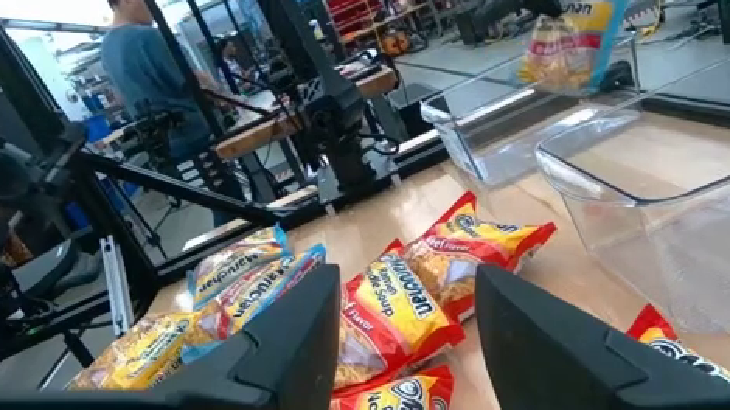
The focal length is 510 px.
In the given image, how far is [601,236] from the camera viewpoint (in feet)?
1.164

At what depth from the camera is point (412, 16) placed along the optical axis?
190.43 inches

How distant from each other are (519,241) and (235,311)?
0.929 ft

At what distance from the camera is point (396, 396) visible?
0.992ft

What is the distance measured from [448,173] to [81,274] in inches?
82.86

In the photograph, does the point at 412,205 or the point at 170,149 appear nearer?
the point at 412,205

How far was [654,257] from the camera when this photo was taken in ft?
0.933

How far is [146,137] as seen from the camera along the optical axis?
2.410 metres

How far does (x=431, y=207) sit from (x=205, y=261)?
307mm

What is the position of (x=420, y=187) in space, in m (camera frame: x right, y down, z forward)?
(0.078, -0.025, 0.716)

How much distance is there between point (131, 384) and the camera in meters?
0.495

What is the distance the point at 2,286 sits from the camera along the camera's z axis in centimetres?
80.1

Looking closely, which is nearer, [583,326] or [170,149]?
[583,326]

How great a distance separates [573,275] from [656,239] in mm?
130

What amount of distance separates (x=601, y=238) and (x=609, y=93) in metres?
0.344

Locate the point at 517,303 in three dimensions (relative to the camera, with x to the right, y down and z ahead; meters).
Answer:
(0.025, 0.016, 0.083)

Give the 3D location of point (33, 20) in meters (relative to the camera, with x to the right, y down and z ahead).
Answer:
(-2.664, -1.479, 3.979)

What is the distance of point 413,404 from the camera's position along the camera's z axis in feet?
0.976

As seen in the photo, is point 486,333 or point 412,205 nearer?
point 486,333

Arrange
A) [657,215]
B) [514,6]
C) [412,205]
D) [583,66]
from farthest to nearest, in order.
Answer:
[412,205], [583,66], [514,6], [657,215]

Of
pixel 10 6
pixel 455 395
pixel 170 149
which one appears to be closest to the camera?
pixel 455 395

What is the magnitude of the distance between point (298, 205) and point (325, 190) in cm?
5.0

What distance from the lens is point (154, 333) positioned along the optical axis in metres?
0.561
